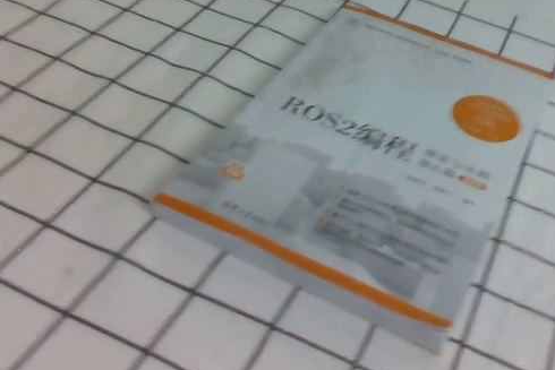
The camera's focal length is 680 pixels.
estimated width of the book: 185 millimeters
